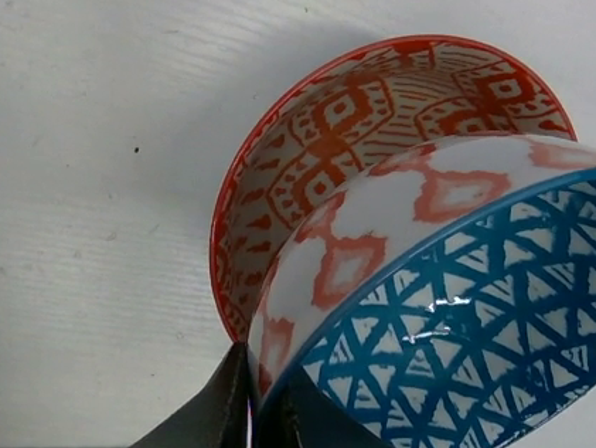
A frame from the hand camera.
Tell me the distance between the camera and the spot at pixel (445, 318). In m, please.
around 0.172 meters
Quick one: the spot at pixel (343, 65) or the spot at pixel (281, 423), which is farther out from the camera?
the spot at pixel (343, 65)
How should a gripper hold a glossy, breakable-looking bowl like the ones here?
Gently but firmly by the rim
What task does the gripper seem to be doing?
Stacking one bowl in another
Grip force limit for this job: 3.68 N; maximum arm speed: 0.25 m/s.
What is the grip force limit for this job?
The grip force limit is 3.68 N.
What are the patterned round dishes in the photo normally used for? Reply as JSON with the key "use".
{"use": "holding or serving food"}
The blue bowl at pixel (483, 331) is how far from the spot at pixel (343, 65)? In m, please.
around 0.090 meters
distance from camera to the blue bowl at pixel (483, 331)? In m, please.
around 0.171 meters
